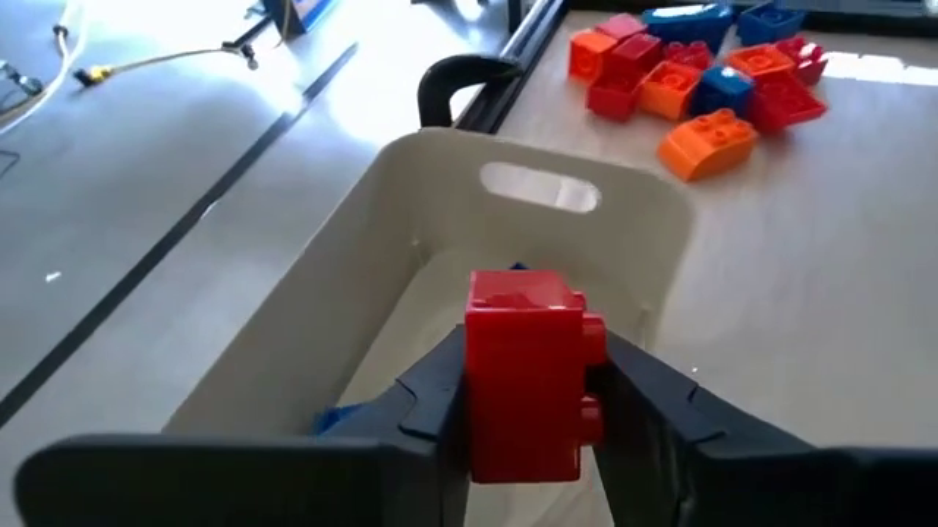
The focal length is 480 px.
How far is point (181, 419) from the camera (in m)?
0.15
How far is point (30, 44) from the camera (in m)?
2.59
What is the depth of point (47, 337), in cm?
132.9
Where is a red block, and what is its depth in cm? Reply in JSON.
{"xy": [526, 372], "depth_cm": 8.1}
